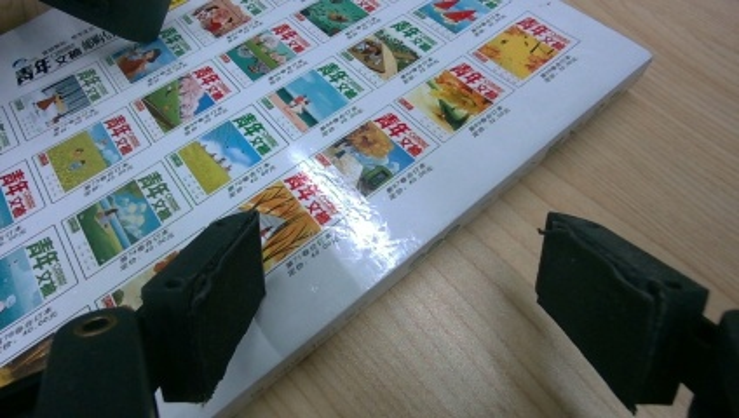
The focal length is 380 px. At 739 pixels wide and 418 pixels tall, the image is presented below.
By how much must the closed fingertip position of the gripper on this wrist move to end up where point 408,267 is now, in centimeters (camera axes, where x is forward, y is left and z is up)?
(0.2, -0.3, -1.1)

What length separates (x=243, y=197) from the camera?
119mm

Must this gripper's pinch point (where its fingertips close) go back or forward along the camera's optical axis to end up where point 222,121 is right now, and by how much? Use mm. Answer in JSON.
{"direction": "forward", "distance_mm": 21}

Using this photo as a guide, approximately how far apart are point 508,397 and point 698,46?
0.546 feet

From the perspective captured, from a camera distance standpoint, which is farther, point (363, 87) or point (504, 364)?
point (363, 87)

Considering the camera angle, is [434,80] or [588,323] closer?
[588,323]

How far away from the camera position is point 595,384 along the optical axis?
0.334ft

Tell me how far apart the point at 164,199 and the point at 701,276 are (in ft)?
0.55

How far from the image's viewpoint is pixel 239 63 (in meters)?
0.15

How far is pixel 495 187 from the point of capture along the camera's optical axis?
0.377 ft

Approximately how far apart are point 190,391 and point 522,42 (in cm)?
14.9

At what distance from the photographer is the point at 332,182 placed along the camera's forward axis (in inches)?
4.67

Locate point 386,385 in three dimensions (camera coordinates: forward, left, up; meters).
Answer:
(0.105, -0.005, -0.049)

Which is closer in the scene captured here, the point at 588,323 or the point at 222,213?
the point at 588,323

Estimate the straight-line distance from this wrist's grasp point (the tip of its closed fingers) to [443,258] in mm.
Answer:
20

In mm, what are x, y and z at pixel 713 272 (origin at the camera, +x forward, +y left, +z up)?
(114, -104, -19)

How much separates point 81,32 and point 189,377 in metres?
0.17

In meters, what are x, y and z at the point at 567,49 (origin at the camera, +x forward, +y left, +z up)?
(0.137, -0.073, 0.058)

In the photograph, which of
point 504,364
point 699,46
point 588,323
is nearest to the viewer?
point 588,323

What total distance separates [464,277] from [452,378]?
0.03 metres

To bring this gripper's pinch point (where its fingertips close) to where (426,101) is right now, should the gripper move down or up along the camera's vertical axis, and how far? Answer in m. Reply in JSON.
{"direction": "up", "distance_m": 0.043}

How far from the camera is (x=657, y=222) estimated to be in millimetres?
122

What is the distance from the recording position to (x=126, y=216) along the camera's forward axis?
0.389 feet

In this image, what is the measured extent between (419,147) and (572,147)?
0.201 ft

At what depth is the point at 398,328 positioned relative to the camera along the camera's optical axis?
11.2 centimetres

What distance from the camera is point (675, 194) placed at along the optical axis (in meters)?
0.13

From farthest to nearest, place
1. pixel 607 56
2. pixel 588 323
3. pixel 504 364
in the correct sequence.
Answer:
pixel 607 56
pixel 504 364
pixel 588 323
